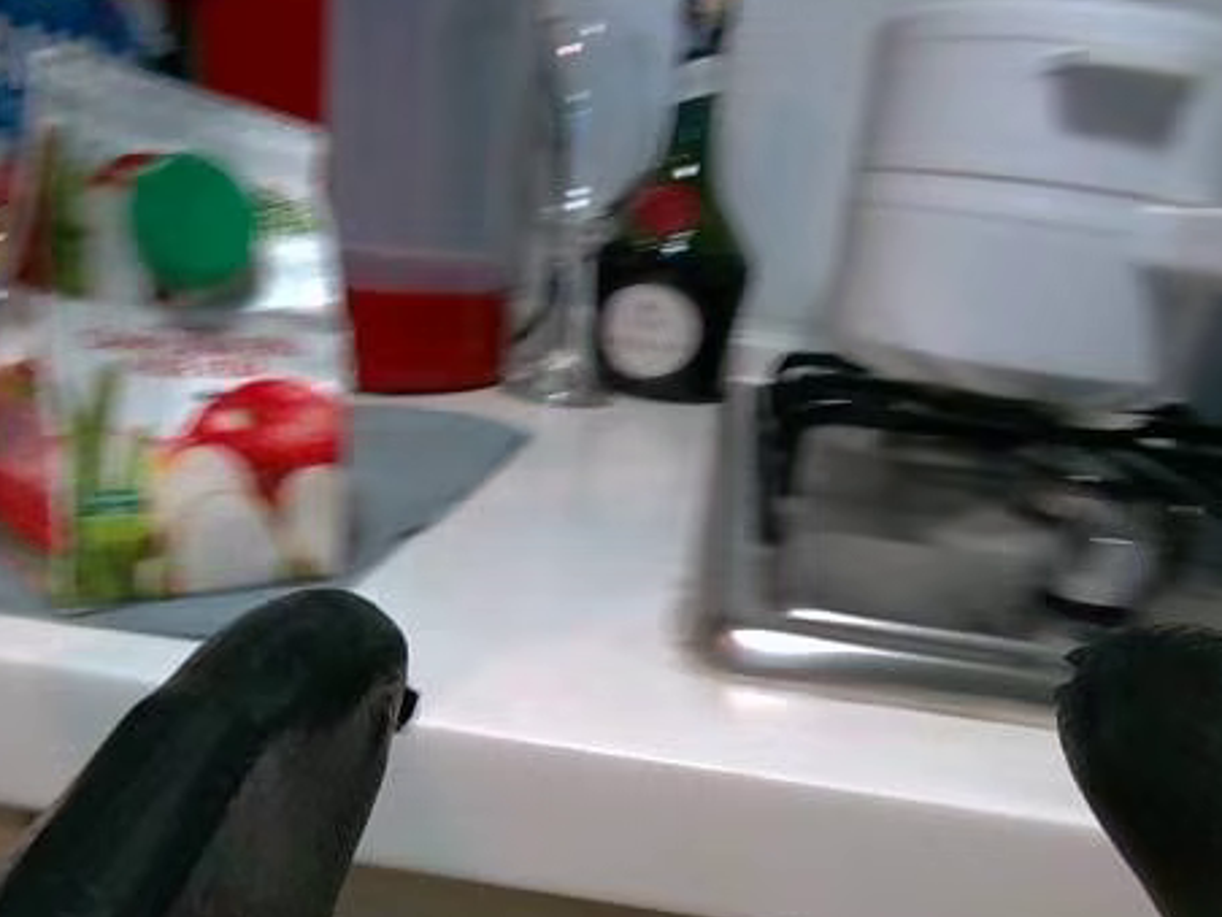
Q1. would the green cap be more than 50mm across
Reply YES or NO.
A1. NO

